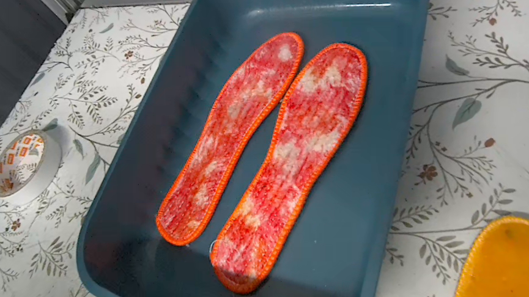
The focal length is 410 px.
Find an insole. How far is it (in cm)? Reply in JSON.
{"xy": [324, 98], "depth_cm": 39.2}
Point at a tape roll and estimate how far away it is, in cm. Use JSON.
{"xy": [26, 167], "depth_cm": 53.9}
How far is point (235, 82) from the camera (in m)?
0.451
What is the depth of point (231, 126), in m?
0.422
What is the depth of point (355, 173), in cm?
35.2
